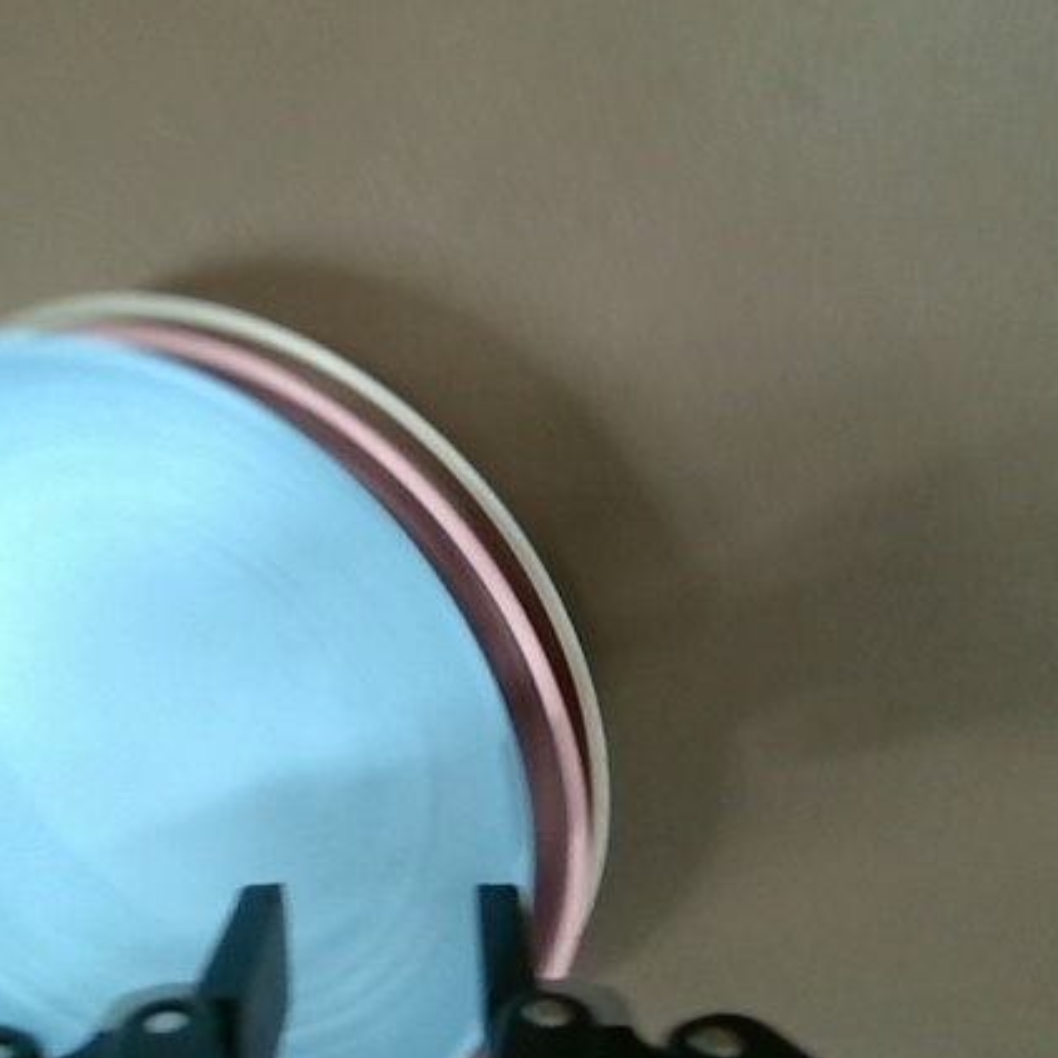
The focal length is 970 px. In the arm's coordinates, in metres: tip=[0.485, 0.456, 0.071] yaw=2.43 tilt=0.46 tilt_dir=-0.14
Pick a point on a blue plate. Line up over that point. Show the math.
Blue plate: at (89, 658)
Going straight down, the gripper lands at: (470, 802)
Error right in the image ≈ -0.097 m
Error up in the image ≈ 0.016 m
Image right, in the arm's axes = (cos(yaw), sin(yaw)) = (cos(2.43), sin(2.43)) = (-0.757, 0.653)
Image up, in the arm's axes = (-sin(yaw), cos(yaw)) = (-0.653, -0.757)
Move = error right * image right + error up * image up = -0.097 * (-0.757, 0.653) + 0.016 * (-0.653, -0.757) = (0.063, -0.075) m
Target = tip + move = (0.485, 0.456) + (0.063, -0.075) = (0.548, 0.381) m
Length of the move = sqrt(0.063^2 + (-0.075)^2) = 0.098 m
Lined up to begin with (within 0.02 m)? 0.098 >= 0.02, so no
